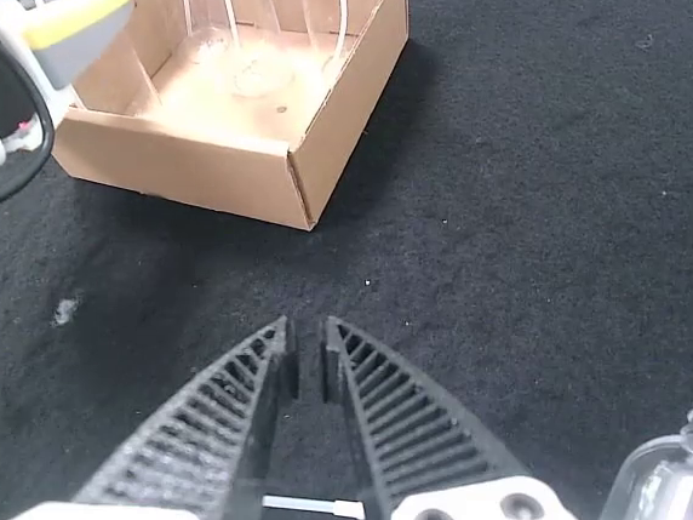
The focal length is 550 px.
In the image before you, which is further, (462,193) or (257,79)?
(257,79)

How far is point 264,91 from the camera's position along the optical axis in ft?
1.066

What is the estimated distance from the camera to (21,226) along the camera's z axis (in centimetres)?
29.3

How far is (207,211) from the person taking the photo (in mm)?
279

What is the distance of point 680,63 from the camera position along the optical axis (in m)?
0.281

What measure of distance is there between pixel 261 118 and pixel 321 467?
197mm

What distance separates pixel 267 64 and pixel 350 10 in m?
0.059

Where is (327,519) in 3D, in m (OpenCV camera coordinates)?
(-0.006, 0.089, 0.189)

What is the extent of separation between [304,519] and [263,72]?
0.253 metres

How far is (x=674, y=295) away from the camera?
8.39 inches

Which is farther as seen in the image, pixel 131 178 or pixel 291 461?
pixel 131 178

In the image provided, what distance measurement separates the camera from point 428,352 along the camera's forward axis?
21.7 centimetres

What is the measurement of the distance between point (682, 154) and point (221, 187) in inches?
8.29

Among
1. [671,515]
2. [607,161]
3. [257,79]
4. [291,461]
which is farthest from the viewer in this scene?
[257,79]

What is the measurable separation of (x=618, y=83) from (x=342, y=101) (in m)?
0.142

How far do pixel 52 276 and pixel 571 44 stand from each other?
0.297 meters

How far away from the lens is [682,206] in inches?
9.22

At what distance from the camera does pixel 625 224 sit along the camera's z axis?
0.234 meters

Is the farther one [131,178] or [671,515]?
[131,178]

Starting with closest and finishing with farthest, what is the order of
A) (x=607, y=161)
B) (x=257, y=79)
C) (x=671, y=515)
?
1. (x=671, y=515)
2. (x=607, y=161)
3. (x=257, y=79)

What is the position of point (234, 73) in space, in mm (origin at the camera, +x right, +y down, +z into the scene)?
(-69, -115, 339)

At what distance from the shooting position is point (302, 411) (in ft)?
0.696

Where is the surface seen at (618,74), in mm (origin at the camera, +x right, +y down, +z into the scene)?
(139, -95, 284)
